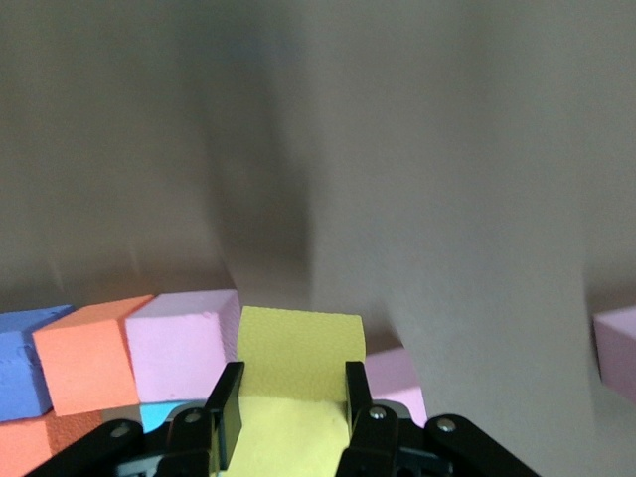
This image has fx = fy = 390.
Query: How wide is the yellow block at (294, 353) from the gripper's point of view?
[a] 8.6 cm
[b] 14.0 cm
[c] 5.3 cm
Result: [c] 5.3 cm
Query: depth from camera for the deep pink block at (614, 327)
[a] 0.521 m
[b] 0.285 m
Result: [b] 0.285 m
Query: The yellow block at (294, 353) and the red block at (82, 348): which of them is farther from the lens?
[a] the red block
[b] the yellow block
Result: [a] the red block
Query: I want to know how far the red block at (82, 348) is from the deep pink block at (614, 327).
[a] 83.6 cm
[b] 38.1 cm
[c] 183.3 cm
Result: [b] 38.1 cm
